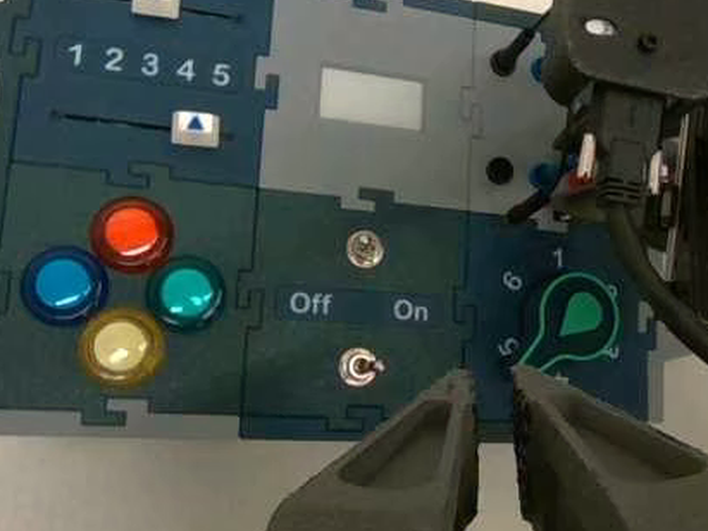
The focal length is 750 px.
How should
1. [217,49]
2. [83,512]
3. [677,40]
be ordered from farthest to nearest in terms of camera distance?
[83,512], [217,49], [677,40]

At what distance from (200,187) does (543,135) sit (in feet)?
0.55

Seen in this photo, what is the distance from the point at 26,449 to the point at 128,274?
12.8 cm

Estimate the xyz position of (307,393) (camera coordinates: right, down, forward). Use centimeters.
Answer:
(-1.9, 5.6, 33.1)

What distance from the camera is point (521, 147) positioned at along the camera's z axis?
367 mm

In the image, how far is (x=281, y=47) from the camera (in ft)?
1.15

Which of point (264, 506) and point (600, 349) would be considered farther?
point (264, 506)

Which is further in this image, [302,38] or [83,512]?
[83,512]

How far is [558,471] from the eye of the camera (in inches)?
4.00

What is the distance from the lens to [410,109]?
14.10 inches

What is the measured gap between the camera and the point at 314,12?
1.164 feet

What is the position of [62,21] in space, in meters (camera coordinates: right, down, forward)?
(-0.121, -0.103, 0.331)

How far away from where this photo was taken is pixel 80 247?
32.0cm

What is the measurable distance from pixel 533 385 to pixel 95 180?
252mm

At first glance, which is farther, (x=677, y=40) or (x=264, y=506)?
(x=264, y=506)

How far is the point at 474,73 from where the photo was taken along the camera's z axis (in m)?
0.37

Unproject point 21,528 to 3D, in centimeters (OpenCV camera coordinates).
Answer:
(-16.1, 12.9, 38.3)

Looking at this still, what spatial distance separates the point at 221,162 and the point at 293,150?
3.2 cm

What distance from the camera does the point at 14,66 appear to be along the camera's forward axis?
0.33m

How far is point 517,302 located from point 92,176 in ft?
0.65

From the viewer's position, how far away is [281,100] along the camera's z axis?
346 millimetres

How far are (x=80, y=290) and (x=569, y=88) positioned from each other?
206 mm

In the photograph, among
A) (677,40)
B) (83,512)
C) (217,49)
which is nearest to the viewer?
(677,40)
